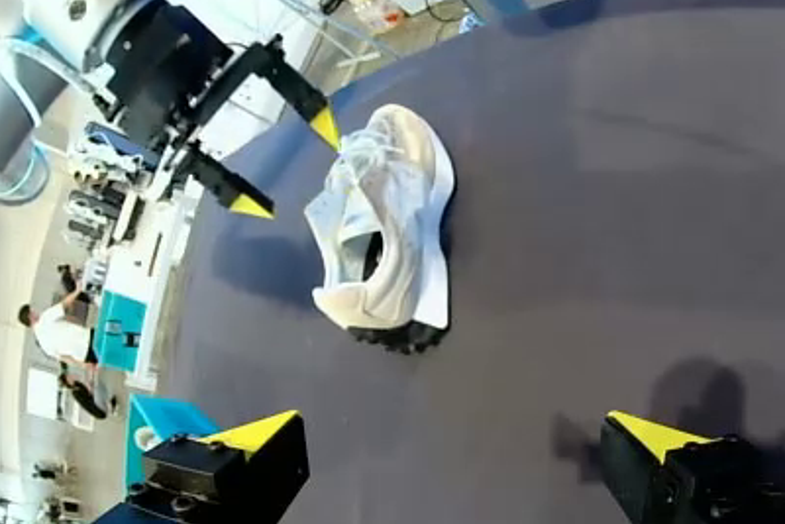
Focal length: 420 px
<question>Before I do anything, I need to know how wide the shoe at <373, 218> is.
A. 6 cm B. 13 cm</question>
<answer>B. 13 cm</answer>
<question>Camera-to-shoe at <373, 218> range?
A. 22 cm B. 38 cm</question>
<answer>B. 38 cm</answer>
